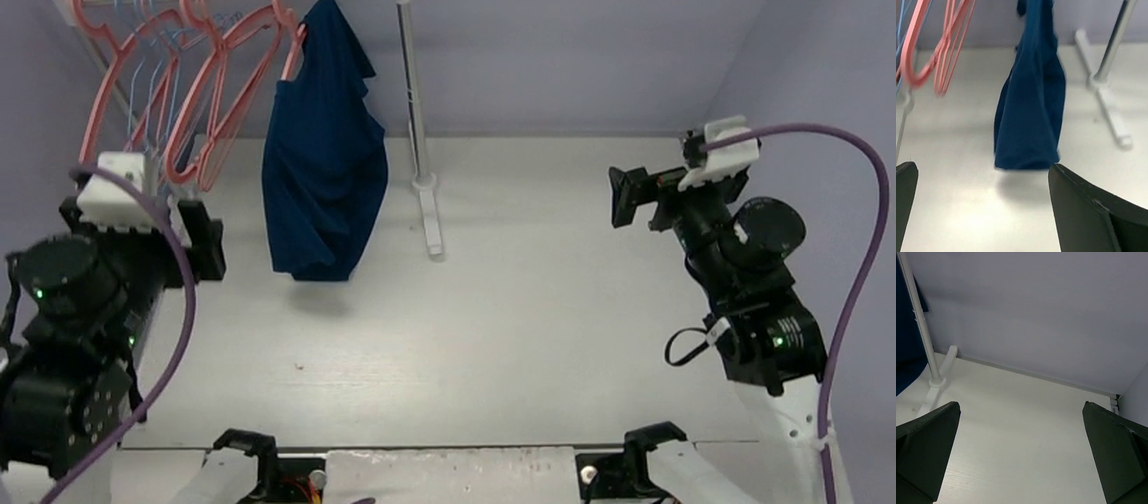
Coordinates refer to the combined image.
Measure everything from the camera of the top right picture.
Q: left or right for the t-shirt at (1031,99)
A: right
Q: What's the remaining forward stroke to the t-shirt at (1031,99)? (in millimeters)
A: 181 mm
